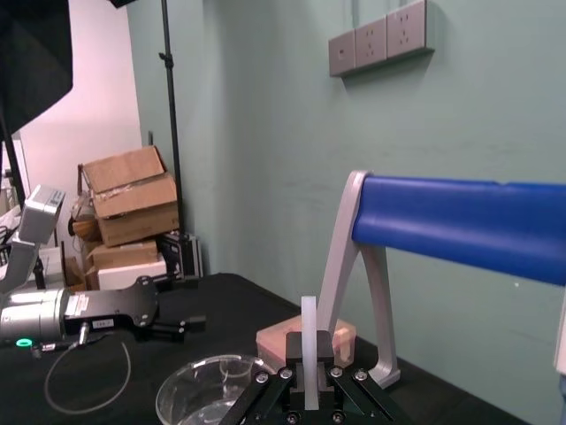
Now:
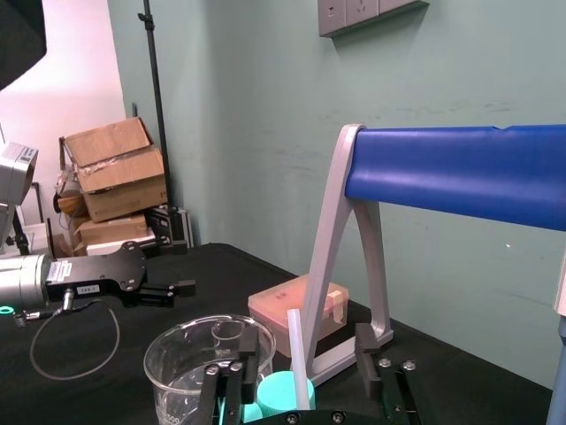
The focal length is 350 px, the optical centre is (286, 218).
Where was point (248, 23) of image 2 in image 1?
[262, 61]
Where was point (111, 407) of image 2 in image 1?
out of view
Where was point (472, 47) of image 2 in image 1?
[477, 91]
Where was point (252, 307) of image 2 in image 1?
[260, 343]
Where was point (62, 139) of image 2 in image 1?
[80, 166]
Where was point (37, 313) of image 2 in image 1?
[53, 345]
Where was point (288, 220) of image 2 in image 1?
[297, 251]
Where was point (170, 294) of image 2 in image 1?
[181, 330]
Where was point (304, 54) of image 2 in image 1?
[315, 92]
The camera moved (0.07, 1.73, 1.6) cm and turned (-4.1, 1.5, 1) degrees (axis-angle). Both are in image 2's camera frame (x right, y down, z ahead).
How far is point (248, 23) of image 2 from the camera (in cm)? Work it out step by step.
Match in image 1: (262, 61)
Lens distortion: small
Corrected for the turn = (262, 61) rotated by (4.1, -1.5, -1) degrees = (249, 30)
Disparity in y = 30 - 23 = 7 px, too small to triangulate
Depth by eye ≈ 107.3 cm
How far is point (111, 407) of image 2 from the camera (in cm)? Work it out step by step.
Match in image 1: out of view, so can't triangulate
Depth by eye ≈ 35.6 cm
